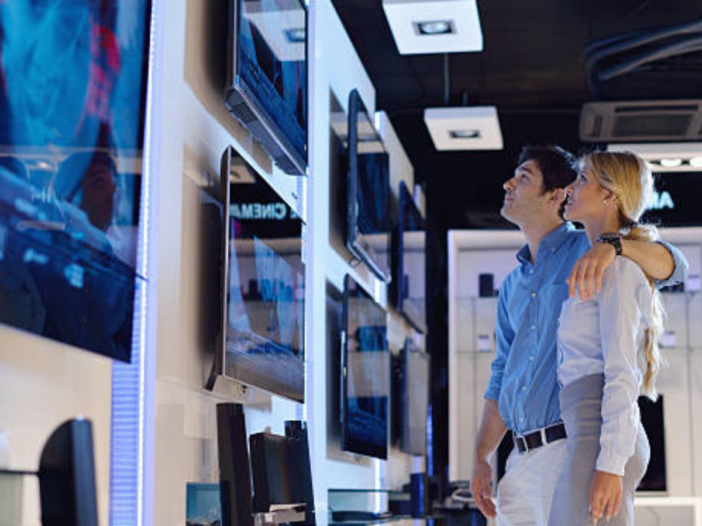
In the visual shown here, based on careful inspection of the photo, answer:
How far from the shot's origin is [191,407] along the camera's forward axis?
280 centimetres

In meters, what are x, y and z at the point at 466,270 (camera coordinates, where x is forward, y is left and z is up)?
(8.75, -0.84, -0.05)

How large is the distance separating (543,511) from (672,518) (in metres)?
5.67

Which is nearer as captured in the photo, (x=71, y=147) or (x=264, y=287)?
(x=71, y=147)

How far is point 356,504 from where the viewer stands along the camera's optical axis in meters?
4.57

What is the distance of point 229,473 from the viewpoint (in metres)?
2.60

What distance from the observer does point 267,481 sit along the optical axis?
276cm

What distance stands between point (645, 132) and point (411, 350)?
70.8 inches

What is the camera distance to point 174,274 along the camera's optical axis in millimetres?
2701

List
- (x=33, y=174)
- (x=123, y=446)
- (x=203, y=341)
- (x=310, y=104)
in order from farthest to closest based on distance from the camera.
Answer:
(x=310, y=104)
(x=203, y=341)
(x=123, y=446)
(x=33, y=174)

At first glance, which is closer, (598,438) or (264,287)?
(598,438)

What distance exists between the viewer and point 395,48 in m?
7.12

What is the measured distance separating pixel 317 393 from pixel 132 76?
2.07 meters

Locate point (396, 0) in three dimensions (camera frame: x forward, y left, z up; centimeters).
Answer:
(499, -19, 109)

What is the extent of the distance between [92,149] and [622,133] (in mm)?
5116

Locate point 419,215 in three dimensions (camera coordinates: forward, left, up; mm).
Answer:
(7281, -412, 284)

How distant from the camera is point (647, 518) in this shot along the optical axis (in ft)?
26.3

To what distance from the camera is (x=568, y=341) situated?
2682mm

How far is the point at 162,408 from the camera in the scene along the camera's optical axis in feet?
8.41

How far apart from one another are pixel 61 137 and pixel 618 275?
4.04ft

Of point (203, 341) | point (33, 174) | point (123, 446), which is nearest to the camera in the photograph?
point (33, 174)

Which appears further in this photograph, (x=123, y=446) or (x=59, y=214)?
(x=123, y=446)

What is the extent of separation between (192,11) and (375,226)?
251 centimetres
